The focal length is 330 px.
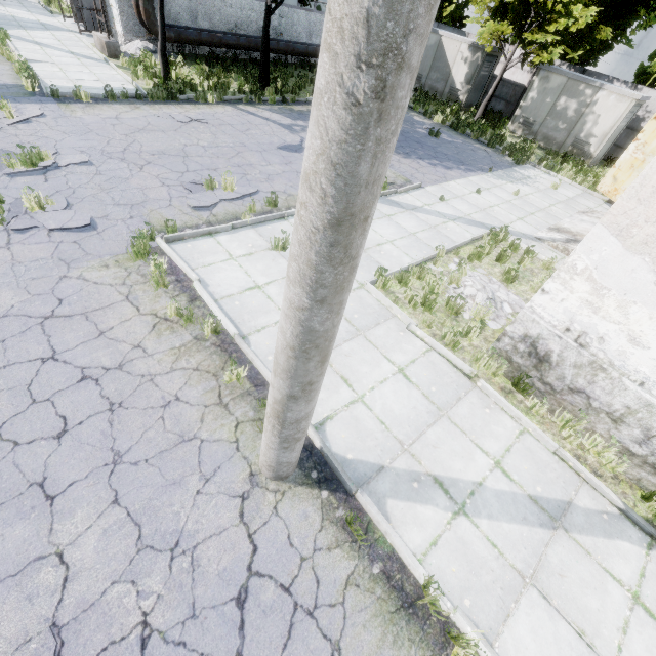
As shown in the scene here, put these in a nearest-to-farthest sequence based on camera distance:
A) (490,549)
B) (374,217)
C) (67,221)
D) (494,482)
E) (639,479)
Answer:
1. (490,549)
2. (494,482)
3. (639,479)
4. (67,221)
5. (374,217)

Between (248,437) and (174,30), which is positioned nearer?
(248,437)

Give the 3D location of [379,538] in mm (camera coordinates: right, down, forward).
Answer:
(621, 2527, 3936)

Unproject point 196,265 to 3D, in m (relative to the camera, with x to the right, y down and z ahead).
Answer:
(-2.64, -1.24, 6.58)

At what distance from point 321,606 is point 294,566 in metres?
0.45

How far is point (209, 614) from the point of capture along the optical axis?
10.5ft

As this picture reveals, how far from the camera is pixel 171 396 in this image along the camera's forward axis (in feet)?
15.2

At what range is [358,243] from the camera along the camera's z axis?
69.2 inches

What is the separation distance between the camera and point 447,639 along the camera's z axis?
11.2 ft

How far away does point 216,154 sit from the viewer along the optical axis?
10297 mm

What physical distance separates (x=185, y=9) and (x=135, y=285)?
789 inches

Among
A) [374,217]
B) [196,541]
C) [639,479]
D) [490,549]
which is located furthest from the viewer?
[374,217]

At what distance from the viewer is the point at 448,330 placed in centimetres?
676

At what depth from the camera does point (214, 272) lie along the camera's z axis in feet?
21.5

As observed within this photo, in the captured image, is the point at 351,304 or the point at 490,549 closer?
the point at 490,549

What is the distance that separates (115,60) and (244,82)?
5670 mm

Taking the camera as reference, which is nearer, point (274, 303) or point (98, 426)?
point (98, 426)

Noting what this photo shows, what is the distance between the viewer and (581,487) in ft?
16.1

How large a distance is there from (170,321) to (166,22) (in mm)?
20509

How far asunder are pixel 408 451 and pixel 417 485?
46 centimetres

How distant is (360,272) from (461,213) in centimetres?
559

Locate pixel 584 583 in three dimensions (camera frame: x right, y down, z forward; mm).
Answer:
(3143, 3131, 4016)

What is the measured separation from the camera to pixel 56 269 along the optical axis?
5809 mm
